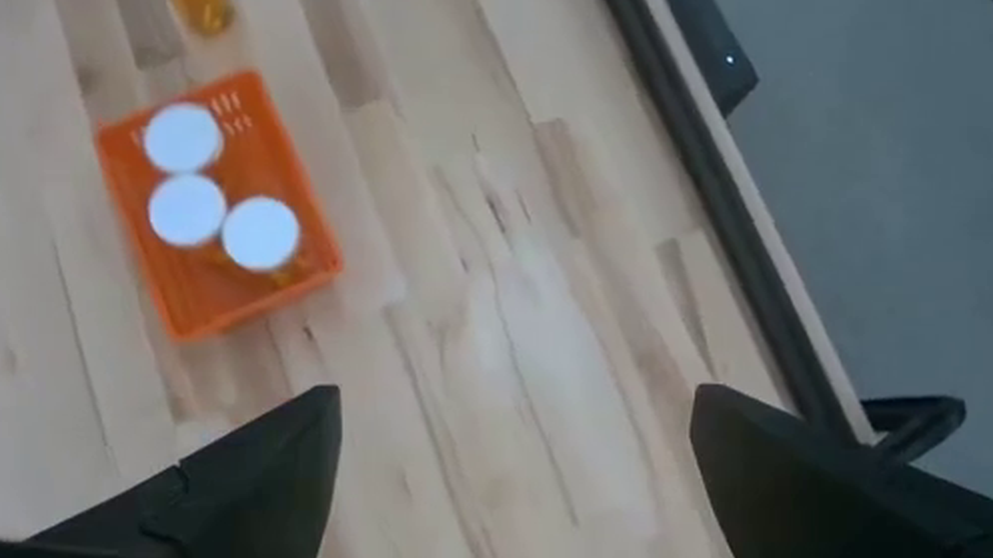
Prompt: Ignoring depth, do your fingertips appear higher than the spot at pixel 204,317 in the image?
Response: no

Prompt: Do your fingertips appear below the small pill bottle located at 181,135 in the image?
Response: yes

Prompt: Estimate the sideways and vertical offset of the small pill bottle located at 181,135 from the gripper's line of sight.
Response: left by 18.0 cm, up by 1.0 cm

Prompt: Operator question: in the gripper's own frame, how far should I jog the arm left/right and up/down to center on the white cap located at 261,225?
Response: left by 12.7 cm, down by 4.0 cm

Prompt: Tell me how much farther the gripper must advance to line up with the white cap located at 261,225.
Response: 28.3 cm

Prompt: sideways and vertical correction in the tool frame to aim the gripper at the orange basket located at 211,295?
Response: left by 17.8 cm, down by 9.8 cm

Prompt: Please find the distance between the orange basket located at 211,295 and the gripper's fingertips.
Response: 38.1 cm

